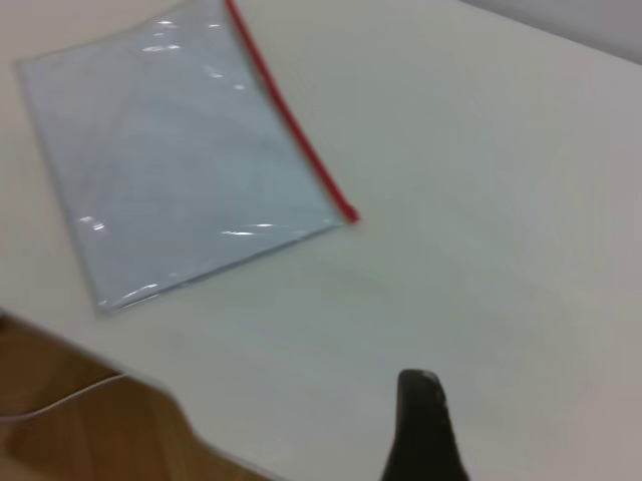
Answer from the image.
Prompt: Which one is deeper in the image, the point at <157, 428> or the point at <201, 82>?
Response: the point at <157, 428>

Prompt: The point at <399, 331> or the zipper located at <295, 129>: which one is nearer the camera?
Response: the point at <399, 331>

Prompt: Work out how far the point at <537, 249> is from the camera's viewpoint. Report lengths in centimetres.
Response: 56.6 cm

